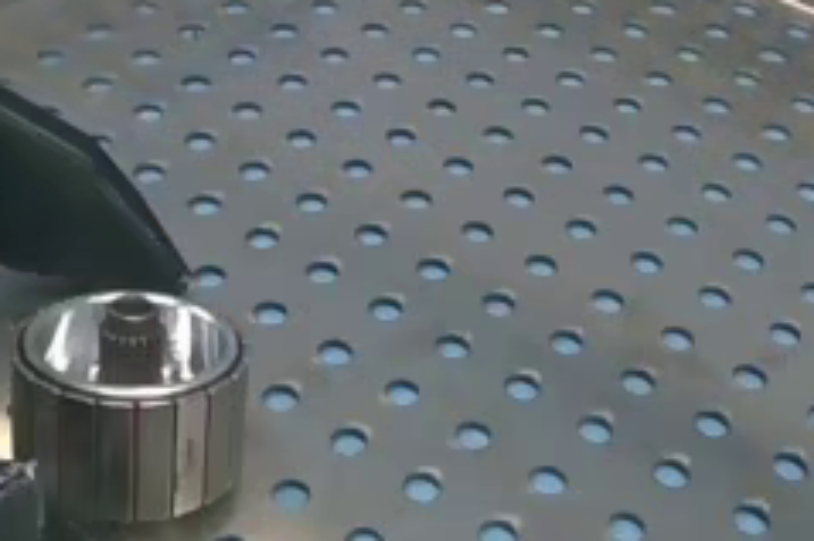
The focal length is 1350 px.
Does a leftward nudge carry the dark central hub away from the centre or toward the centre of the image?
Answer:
away from the centre
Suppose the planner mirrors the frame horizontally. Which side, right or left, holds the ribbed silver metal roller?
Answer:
right
